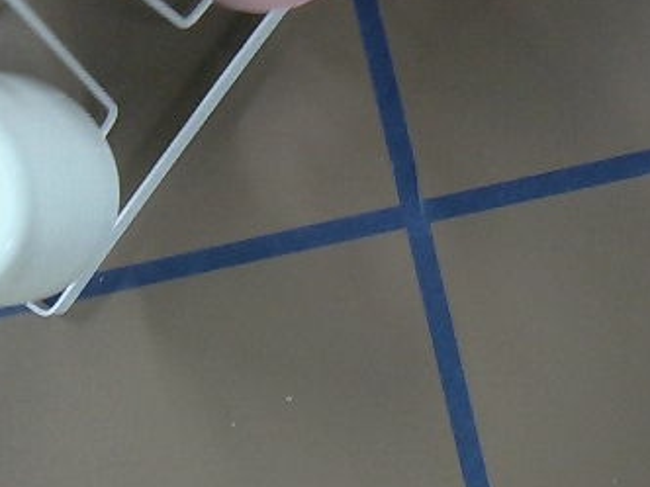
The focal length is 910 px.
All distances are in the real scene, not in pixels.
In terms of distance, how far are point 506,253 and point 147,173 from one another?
0.150 m

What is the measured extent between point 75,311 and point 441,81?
17.8cm

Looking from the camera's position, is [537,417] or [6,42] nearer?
[537,417]

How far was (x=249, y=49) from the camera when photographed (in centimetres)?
37.9

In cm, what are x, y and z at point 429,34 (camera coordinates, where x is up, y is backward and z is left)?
(8.5, -37.6, -4.3)

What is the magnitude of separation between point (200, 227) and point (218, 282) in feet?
0.078

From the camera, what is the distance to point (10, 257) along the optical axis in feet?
0.748

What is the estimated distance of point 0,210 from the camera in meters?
0.224

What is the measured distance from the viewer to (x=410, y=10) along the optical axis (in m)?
0.378

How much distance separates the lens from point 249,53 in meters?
0.380

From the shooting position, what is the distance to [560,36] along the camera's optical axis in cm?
37.3

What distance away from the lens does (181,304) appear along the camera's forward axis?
37.7 centimetres

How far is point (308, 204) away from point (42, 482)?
0.524 ft

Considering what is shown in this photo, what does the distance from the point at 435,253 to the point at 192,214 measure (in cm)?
10.1

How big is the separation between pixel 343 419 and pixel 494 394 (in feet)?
0.205

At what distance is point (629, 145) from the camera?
0.368 meters

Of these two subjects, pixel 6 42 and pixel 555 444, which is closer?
pixel 555 444

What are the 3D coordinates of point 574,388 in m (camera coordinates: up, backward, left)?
(-0.059, -0.363, -0.102)

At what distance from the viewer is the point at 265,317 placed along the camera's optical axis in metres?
0.374

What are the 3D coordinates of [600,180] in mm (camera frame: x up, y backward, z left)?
(25, -368, -111)
